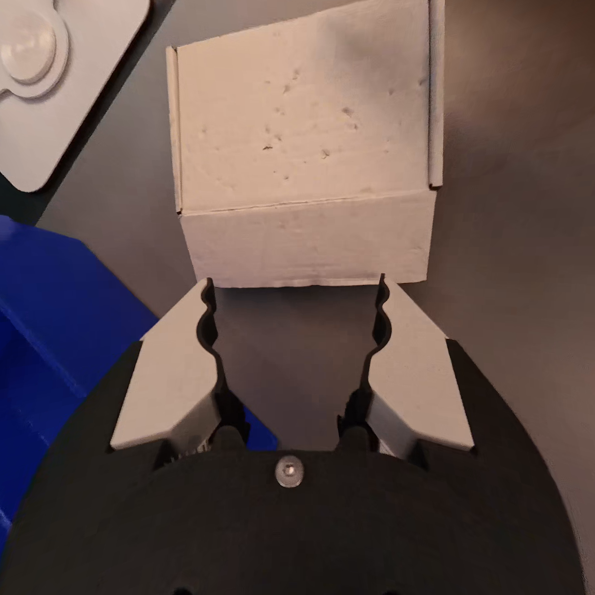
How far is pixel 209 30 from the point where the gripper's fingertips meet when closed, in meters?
0.226

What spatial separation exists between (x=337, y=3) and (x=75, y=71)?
239 millimetres

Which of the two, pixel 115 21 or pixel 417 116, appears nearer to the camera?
pixel 417 116

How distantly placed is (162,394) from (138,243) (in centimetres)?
20.6

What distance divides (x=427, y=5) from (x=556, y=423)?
10.09 inches

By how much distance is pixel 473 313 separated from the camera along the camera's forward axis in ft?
0.573

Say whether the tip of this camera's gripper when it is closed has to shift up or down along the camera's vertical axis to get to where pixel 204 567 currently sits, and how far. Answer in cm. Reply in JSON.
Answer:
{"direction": "down", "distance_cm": 5.7}

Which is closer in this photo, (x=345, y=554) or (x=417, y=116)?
(x=345, y=554)

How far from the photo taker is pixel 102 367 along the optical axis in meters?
0.139

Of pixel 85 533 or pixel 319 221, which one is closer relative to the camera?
pixel 85 533

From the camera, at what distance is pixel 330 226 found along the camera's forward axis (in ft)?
0.462

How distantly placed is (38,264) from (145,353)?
0.522ft

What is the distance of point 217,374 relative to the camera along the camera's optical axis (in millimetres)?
75

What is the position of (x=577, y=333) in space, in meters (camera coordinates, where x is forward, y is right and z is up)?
(0.162, 0.182, -0.023)

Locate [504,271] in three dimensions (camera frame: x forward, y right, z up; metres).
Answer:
(0.170, 0.141, 0.017)

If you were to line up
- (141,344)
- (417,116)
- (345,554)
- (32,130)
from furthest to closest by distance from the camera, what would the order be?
(32,130), (417,116), (141,344), (345,554)

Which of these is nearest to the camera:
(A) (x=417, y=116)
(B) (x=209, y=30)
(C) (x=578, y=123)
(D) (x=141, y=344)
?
(D) (x=141, y=344)

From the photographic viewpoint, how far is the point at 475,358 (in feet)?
0.575

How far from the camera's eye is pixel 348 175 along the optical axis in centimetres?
13.4

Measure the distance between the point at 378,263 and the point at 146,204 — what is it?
8.28 inches

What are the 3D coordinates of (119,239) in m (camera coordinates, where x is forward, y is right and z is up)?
(0.232, -0.166, 0.054)

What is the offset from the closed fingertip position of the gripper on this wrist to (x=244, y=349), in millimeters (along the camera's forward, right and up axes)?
(58, -44, -58)

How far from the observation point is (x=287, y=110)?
0.453ft

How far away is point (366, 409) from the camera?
2.85 inches

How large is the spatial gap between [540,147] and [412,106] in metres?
0.108

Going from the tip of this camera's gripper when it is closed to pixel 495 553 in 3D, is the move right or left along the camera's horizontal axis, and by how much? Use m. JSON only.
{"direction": "right", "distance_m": 0.032}

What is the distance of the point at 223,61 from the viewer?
0.472 ft
